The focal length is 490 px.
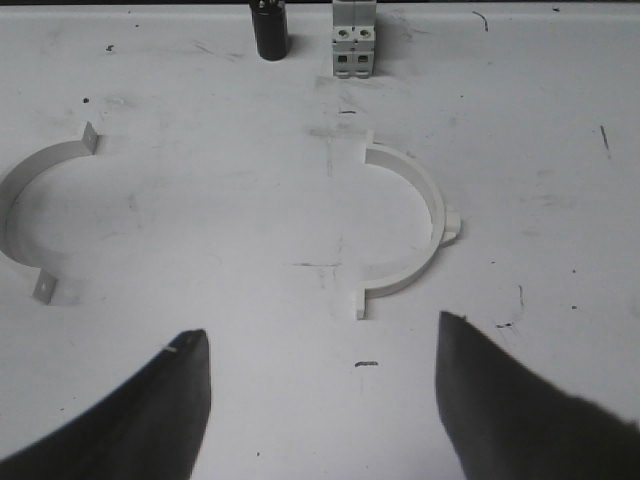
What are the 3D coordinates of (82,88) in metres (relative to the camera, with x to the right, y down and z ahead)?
(-0.214, -0.128, 0.453)

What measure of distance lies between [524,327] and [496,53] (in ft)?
0.84

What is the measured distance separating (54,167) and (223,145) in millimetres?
141

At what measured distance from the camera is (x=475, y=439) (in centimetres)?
9.5

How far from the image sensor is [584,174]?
392 millimetres

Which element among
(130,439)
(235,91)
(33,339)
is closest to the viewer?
(130,439)

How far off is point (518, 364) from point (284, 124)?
35.9 centimetres

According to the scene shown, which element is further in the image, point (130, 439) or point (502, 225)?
point (502, 225)

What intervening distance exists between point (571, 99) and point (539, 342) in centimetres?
22.0

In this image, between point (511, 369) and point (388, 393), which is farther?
point (388, 393)

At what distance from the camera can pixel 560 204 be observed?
0.38 m

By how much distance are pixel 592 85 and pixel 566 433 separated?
44.4 cm

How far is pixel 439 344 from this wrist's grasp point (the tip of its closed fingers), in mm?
27

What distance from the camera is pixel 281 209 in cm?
38.8

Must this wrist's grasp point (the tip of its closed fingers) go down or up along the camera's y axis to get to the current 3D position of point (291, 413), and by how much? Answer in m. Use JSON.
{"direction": "down", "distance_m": 0.087}

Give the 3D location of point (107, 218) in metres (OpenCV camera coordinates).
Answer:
(-0.165, -0.008, 0.389)

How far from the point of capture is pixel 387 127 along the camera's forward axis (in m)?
0.42

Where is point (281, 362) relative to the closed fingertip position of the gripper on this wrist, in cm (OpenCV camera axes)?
(-2.7, 5.9, 21.7)

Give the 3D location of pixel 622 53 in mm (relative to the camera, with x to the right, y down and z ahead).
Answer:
(276, -158, 448)

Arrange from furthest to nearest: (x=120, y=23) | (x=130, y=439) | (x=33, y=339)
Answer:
(x=120, y=23), (x=33, y=339), (x=130, y=439)

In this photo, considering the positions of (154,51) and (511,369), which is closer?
(511,369)

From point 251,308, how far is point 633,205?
298 millimetres

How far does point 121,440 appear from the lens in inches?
2.81

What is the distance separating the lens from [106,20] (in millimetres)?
493

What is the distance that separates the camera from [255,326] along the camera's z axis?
0.35 meters

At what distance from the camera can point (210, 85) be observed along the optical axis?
17.68 inches

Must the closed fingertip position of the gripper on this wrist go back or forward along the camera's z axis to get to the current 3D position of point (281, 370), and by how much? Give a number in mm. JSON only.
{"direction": "forward", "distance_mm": 215}
